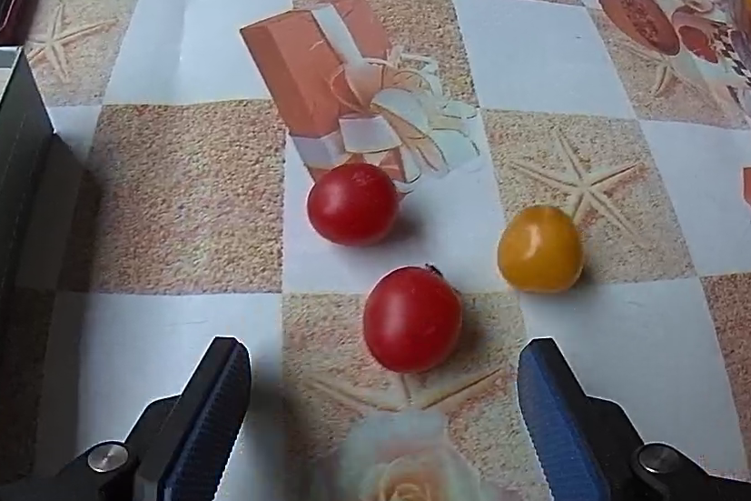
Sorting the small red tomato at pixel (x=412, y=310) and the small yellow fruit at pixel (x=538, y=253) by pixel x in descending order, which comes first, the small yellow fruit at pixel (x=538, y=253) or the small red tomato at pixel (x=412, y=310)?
the small yellow fruit

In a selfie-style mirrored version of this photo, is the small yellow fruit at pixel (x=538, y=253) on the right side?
no

